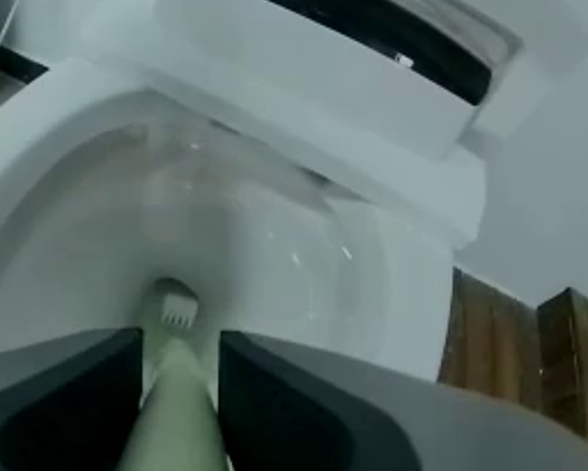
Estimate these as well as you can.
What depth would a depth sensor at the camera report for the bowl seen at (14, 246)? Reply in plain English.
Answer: About 21.9cm from the camera.
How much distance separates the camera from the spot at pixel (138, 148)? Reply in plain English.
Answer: Looks like 32.5cm.
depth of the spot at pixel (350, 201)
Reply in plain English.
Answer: Depth: 31.3cm.
